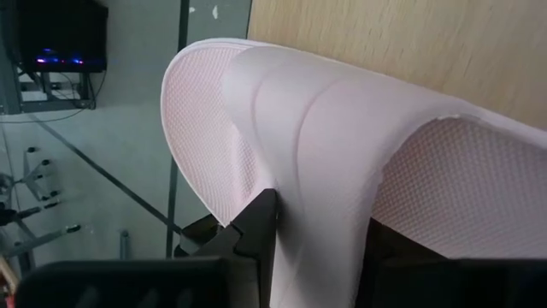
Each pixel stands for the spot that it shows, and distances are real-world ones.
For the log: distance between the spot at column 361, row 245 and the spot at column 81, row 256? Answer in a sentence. The distance of the spot at column 361, row 245 from the spot at column 81, row 256 is about 3.81 meters.
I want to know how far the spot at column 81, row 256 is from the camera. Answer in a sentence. The distance from the camera to the spot at column 81, row 256 is 3.01 meters.
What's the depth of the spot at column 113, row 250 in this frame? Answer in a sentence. From the lens, the spot at column 113, row 250 is about 2.56 meters away.
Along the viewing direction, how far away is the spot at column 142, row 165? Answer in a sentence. From where the picture was taken, the spot at column 142, row 165 is about 2.02 meters away.
